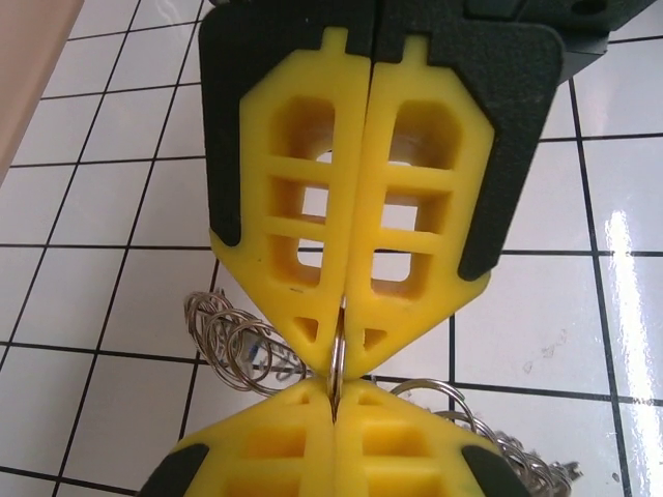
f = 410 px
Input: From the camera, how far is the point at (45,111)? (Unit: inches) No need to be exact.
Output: Approximately 20 inches
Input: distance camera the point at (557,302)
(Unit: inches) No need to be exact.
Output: Approximately 11 inches
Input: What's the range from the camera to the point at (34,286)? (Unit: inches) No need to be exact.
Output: Approximately 16 inches
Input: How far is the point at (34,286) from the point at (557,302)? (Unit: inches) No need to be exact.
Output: Approximately 18 inches
